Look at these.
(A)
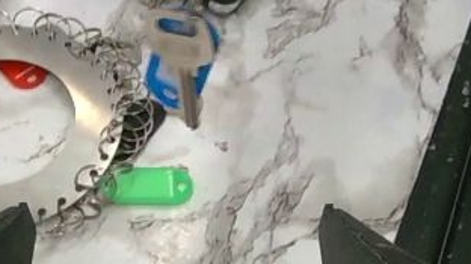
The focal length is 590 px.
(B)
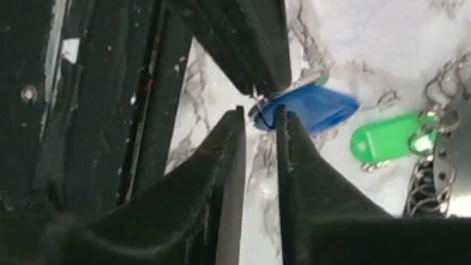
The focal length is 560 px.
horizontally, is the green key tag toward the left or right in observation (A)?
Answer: left
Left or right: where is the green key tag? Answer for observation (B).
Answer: right
